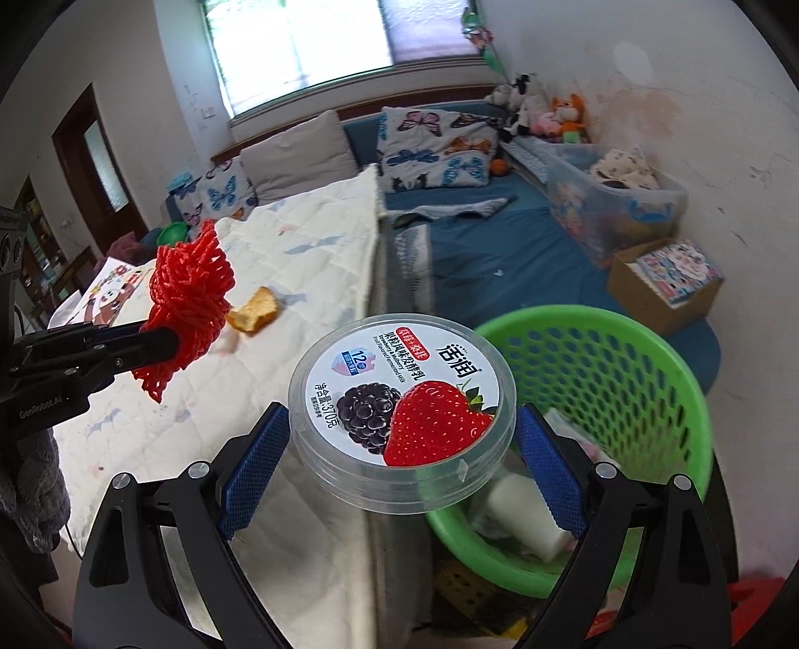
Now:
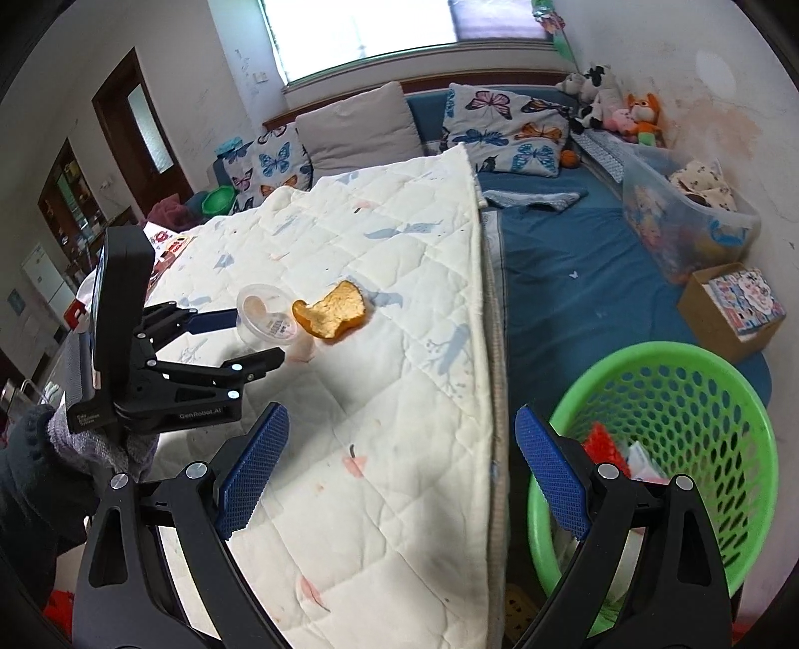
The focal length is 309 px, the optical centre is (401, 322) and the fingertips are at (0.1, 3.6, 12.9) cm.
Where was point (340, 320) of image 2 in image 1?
[258, 317]
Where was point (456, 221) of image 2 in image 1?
[357, 232]
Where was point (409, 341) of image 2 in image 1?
[307, 326]
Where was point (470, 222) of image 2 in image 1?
[370, 231]
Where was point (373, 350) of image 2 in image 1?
[281, 336]
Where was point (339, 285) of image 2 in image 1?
[258, 291]
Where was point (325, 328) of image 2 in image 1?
[247, 325]
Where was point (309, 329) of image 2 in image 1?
[235, 325]
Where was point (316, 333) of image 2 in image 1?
[239, 328]
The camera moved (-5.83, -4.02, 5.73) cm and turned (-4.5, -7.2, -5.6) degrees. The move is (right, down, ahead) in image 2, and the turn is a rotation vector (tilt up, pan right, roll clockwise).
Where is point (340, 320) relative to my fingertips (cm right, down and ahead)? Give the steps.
In image 1: (258, 317)
Lens distortion: small
Corrected for the turn = (258, 317) rotated by (4.5, 7.2, 5.6) degrees = (304, 282)
Parallax in y = 282 − 320 = -38 px
Pixels from centre = 282 − 322 = -40 px
Depth = (focal length × move down − pixels from centre × move ahead) ÷ parallax = (309 × (-4.02) − (-40) × 5.73) ÷ (-38) = (-1242.18 − (-229.2)) ÷ (-38) = -1012.98 ÷ (-38) = 26.7 cm
Right of the camera = (x − centre x) × depth ÷ focal length = (340 − 401) × 26.7 ÷ 309 = -5.3 cm
Down from the camera = (y − centre y) × depth ÷ focal length = (320 − 322) × 26.7 ÷ 309 = -0.2 cm
From the fingertips = (right, down, depth) − fingertips = (-5.3, -0.2, 26.7) − (0.1, 3.6, 12.9) = (-5.4, -3.8, 13.8) cm
Between the fingers? no
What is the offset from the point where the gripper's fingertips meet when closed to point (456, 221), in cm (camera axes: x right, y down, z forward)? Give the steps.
In image 1: (357, 232)
Lens distortion: too large to triangulate
Depth by eye ≈ 33.9 cm
Right of the camera ≈ 6.4 cm
Down from the camera ≈ -11.6 cm
From the fingertips = (right, down, depth) − fingertips = (6.4, -11.6, 33.9) − (0.1, 3.6, 12.9) = (6.3, -15.2, 21.0) cm
Between the fingers? no
